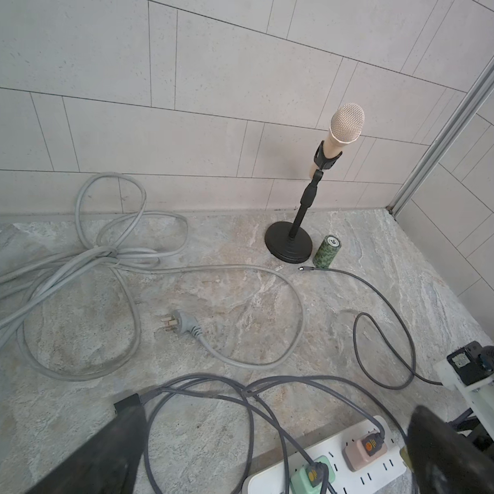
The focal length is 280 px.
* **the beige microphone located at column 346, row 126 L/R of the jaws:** Right.
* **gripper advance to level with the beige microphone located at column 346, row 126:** 36.6 centimeters.
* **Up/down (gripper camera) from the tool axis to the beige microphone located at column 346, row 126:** Up.
